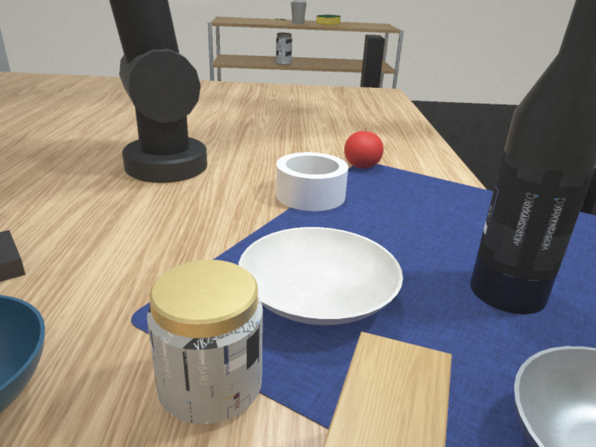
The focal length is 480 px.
1. What is the distance between the camera and point 353,106?
1. 1.168 m
2. 0.648 m
1. 1.168 m
2. Tell me if point 164,264 is beyond 0.8 m from the camera.
1. No
2. Yes
1. No
3. Straight-line distance, the bowl at 322,275 to the jar at 205,340?
1. 0.636 m
2. 0.375 m
3. 1.080 m
4. 0.221 m
4. 0.221 m
4. i need the depth for the bowl at 322,275
1. 0.302 m
2. 0.506 m
3. 0.181 m
2. 0.506 m
5. what is distance of the jar at 205,340 to the camera
1. 0.192 m
2. 0.480 m
3. 0.303 m
3. 0.303 m
6. Say the depth of point 589,129.
1. 0.235 m
2. 0.618 m
3. 0.381 m
4. 0.145 m
3. 0.381 m
